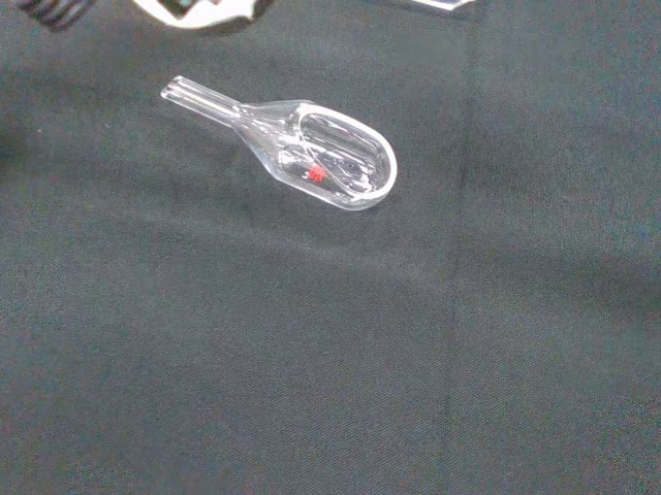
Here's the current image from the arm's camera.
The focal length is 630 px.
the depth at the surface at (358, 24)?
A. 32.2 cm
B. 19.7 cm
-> A. 32.2 cm
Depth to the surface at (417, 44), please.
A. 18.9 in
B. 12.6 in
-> B. 12.6 in
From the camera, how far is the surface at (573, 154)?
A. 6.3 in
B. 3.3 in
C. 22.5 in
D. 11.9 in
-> D. 11.9 in
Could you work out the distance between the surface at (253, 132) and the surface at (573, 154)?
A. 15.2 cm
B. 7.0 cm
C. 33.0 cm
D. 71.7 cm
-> A. 15.2 cm
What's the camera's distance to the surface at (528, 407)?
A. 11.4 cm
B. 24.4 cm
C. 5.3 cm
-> B. 24.4 cm
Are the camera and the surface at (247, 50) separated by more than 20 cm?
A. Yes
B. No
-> A. Yes
